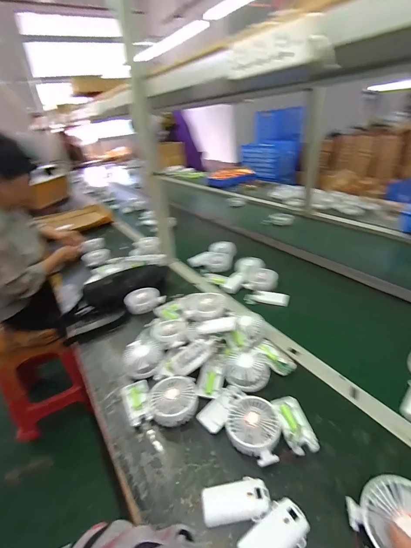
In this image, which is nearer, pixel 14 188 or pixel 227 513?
pixel 227 513

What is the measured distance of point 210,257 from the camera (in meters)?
1.065

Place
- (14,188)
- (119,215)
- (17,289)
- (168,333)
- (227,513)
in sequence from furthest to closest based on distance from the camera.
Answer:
(119,215), (14,188), (17,289), (168,333), (227,513)

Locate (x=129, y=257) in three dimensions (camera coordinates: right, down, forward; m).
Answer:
(-0.315, -0.070, 1.143)

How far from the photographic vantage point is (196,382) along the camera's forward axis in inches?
22.53

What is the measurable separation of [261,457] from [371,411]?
0.228 m

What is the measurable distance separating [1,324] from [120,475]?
1.014m

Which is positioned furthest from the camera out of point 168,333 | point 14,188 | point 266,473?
point 14,188

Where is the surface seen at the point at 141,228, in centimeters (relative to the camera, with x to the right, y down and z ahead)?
(-43.0, -30.4, 184.7)

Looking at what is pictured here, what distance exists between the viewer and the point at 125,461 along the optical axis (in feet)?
1.533

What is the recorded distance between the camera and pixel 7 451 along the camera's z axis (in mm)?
1303

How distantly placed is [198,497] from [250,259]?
2.356 ft

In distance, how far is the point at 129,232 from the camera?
1810 millimetres

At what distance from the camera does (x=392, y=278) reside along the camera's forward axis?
104.0cm

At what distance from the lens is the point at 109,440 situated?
20.33 inches

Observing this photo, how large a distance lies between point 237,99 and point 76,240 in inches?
60.40

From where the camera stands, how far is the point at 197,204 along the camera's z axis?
213.4 centimetres

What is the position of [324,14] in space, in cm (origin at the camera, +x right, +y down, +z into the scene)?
(15.3, -33.4, 35.2)

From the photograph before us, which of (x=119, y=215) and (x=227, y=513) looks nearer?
(x=227, y=513)

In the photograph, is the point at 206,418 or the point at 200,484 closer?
the point at 200,484

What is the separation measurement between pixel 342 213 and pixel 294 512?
4.379ft

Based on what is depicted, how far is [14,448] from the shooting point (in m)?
1.320

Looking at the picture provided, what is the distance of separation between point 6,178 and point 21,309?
0.536 meters
